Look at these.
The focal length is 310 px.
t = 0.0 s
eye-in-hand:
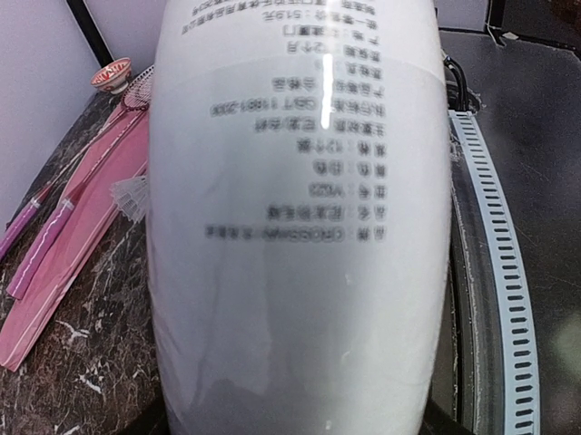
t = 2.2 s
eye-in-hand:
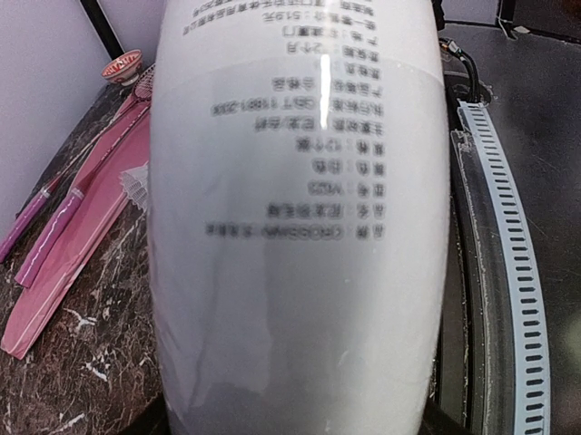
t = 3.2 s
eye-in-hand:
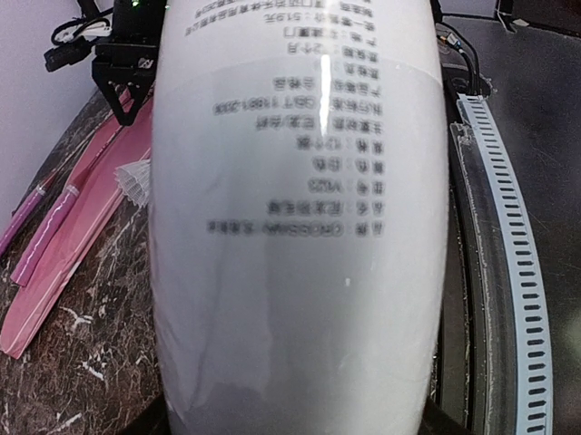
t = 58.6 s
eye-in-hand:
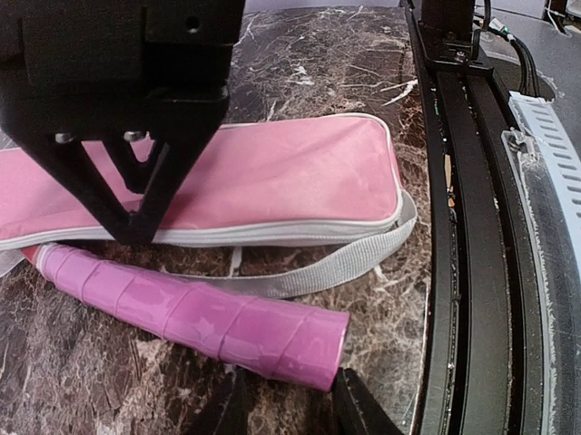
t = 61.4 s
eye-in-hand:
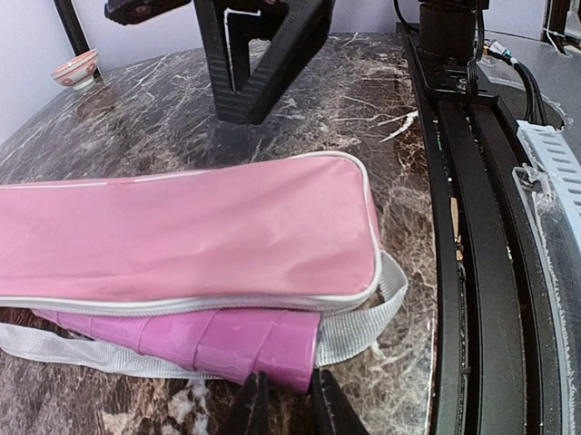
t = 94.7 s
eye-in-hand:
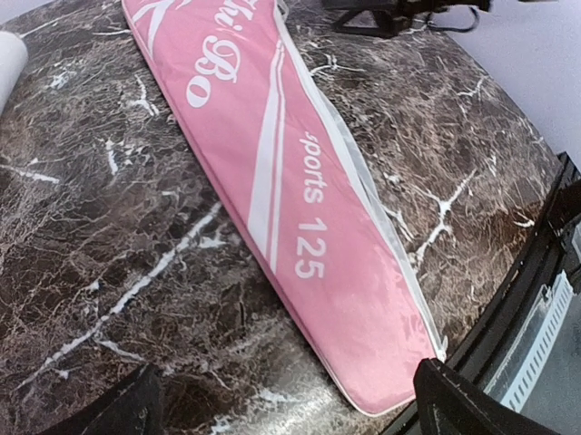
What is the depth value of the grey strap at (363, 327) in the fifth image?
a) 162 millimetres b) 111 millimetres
b) 111 millimetres
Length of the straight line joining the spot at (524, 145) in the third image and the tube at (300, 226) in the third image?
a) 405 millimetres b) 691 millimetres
a) 405 millimetres
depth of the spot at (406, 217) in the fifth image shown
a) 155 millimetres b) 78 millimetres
a) 155 millimetres
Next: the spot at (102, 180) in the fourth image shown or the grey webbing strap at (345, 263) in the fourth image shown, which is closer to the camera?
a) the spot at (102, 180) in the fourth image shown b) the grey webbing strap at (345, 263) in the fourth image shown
a) the spot at (102, 180) in the fourth image shown
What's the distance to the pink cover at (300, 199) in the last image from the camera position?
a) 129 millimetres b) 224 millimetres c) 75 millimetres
b) 224 millimetres
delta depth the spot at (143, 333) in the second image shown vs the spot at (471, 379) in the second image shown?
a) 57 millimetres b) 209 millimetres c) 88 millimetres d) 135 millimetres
c) 88 millimetres
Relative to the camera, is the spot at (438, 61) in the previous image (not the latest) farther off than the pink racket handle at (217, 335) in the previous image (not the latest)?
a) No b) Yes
b) Yes
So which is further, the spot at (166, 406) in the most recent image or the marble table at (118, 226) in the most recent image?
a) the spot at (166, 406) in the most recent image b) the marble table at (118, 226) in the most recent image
b) the marble table at (118, 226) in the most recent image
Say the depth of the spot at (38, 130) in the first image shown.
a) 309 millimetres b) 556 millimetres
b) 556 millimetres
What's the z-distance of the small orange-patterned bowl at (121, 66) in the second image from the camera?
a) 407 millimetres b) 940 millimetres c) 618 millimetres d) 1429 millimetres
c) 618 millimetres
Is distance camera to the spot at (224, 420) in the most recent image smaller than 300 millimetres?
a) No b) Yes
b) Yes
